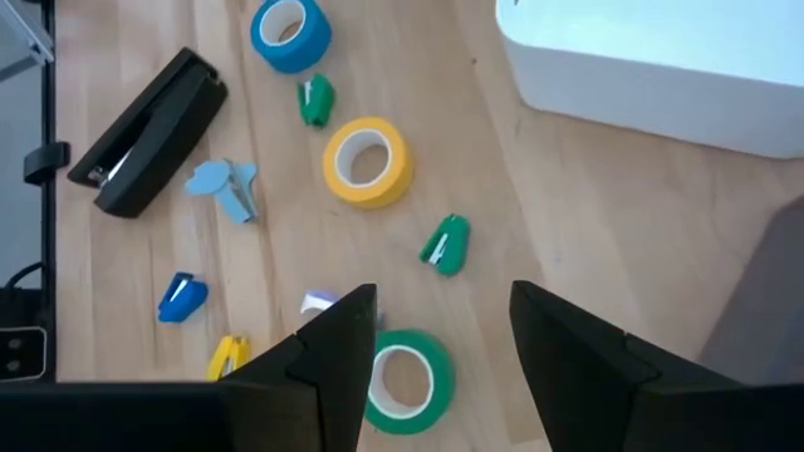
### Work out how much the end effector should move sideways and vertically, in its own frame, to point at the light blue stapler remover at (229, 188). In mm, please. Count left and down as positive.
(141, 22)

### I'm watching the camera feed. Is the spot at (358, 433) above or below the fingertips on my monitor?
below

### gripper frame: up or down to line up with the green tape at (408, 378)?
down

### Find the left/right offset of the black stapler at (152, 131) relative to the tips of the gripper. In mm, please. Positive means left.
220

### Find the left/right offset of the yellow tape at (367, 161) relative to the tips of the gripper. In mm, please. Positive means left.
39

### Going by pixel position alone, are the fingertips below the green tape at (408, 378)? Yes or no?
no

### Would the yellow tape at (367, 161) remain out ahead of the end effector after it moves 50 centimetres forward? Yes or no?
no

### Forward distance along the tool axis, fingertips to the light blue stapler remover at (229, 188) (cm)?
19.6

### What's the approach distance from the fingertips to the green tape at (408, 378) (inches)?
4.7

